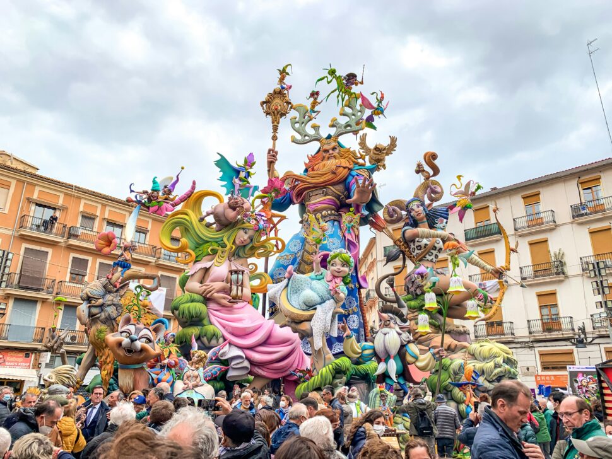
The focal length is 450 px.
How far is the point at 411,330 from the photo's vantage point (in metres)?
12.2

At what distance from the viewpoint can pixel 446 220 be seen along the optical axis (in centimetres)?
1359

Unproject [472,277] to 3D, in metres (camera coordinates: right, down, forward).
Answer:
(8.81, 2.52, 23.92)

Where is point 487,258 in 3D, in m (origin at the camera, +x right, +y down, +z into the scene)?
(9.65, 1.56, 24.02)

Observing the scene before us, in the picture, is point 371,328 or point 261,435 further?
point 371,328

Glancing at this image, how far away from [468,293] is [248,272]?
20.3 ft

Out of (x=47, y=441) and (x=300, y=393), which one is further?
(x=300, y=393)

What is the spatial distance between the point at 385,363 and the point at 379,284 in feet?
8.76

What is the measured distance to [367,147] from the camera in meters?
14.2

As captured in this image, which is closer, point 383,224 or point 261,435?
point 261,435

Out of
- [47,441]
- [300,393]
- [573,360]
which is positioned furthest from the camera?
[573,360]

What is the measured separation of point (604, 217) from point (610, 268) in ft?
8.50

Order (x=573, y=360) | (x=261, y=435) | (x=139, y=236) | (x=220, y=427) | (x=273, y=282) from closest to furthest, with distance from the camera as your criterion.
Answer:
(x=261, y=435) < (x=220, y=427) < (x=273, y=282) < (x=573, y=360) < (x=139, y=236)

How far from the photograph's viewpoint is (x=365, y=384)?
415 inches

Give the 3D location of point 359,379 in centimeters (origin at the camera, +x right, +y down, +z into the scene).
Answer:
(126, 351, 1058)

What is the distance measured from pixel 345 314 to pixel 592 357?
14.0 meters

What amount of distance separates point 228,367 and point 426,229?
675 centimetres

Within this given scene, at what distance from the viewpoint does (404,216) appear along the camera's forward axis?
1381cm

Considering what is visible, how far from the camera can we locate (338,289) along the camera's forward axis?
10234 millimetres

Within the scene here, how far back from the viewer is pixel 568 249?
21.7m

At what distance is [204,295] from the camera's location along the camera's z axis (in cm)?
1056

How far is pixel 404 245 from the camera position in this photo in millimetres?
13531

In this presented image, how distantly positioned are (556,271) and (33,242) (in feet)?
80.3
